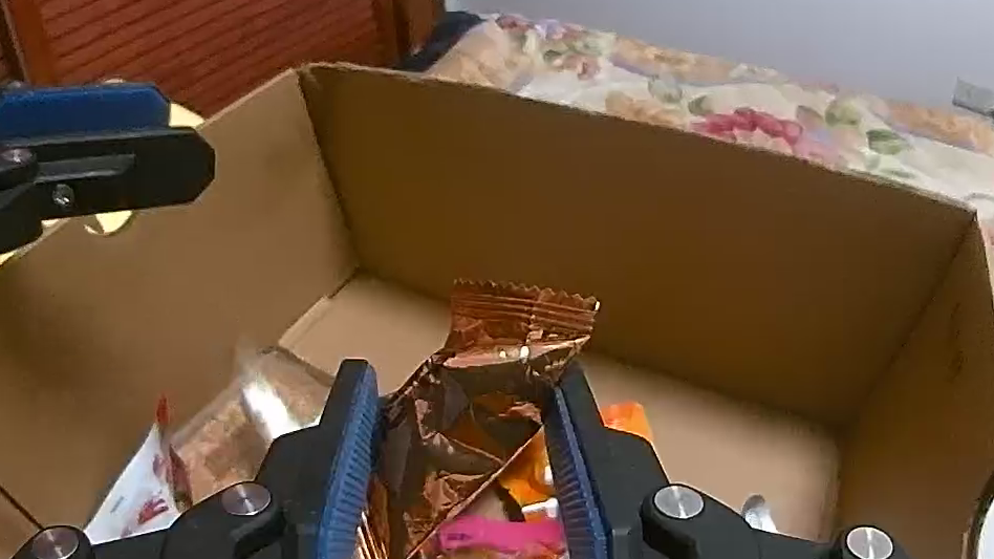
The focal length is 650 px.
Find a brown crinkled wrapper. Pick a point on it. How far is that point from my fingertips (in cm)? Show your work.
Where the fingertips would meet: at (461, 390), depth ≈ 12.9 cm
Brown crinkled wrapper: at (471, 408), depth ≈ 11.1 cm
Ahead = object depth - fingertip depth = 11.1 - 12.9 = -1.8 cm
Right of the fingertips ≈ 0.2 cm
Down from the fingertips ≈ -0.2 cm
Distance = √(ahead² + right² + down²) = √((-1.8)² + 0.2² + (-0.2)²) = 1.8 cm
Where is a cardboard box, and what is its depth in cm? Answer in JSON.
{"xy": [802, 323], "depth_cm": 23.1}
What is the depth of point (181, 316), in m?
0.265
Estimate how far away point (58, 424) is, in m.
0.214
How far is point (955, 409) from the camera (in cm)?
13.9
